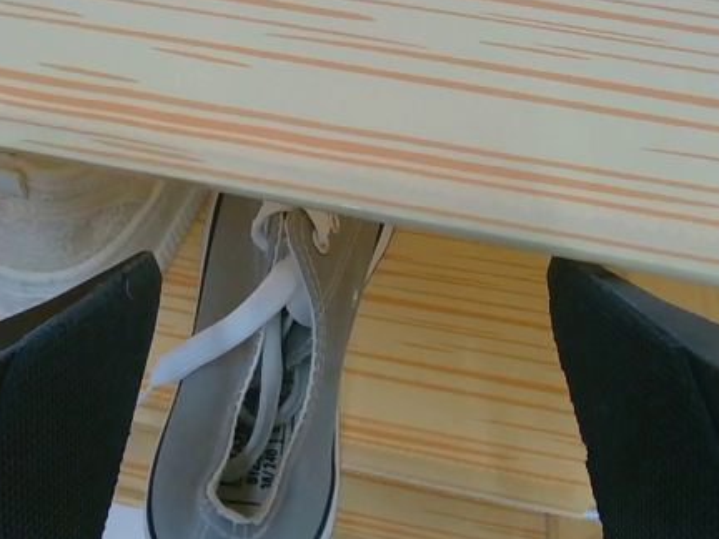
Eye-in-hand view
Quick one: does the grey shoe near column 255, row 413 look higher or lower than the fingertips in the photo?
lower
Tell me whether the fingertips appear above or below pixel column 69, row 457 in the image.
above
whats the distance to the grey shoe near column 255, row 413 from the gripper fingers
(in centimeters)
9.9 centimetres
